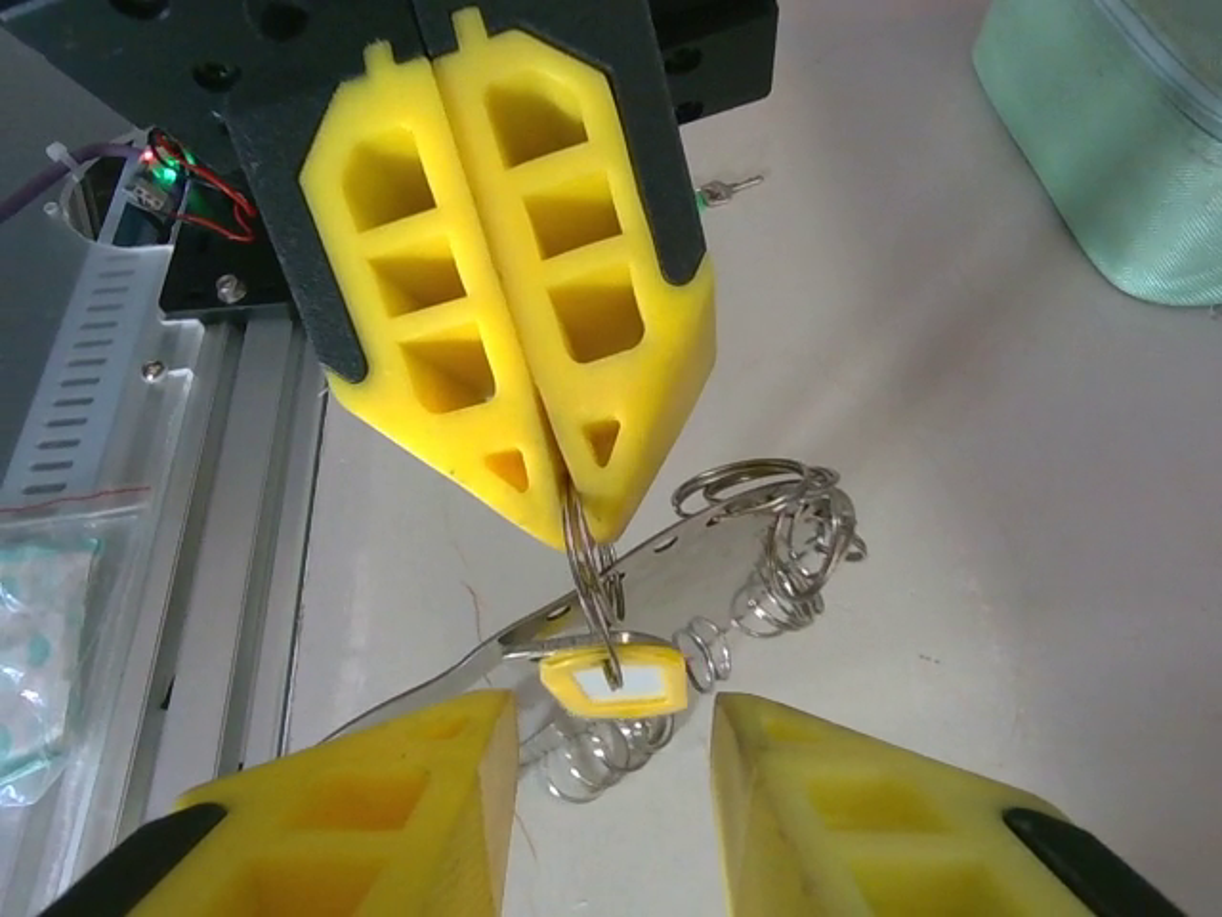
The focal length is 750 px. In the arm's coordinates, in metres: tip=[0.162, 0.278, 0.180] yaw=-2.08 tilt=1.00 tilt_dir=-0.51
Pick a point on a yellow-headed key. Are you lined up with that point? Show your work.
Yellow-headed key: pixel (611, 677)
Spot straight below the gripper: (613, 832)
Error right in the picture ~ -0.001 m
Error up in the picture ~ 0.008 m
Picture right, in the arm's axes = (cos(yaw), sin(yaw)) = (cos(-2.08), sin(-2.08)) = (-0.487, -0.873)
Picture up, in the arm's axes = (-sin(yaw), cos(yaw)) = (0.873, -0.487)
Move = error right * picture right + error up * picture up = -0.001 * (-0.487, -0.873) + 0.008 * (0.873, -0.487) = (0.007, -0.003) m
Target = tip + move = (0.162, 0.278) + (0.007, -0.003) = (0.169, 0.275) m
Distance to move = sqrt(0.007**2 + (-0.003)**2) = 0.008 m
Lined up (within 0.02 m)? 0.008 < 0.02, so yes
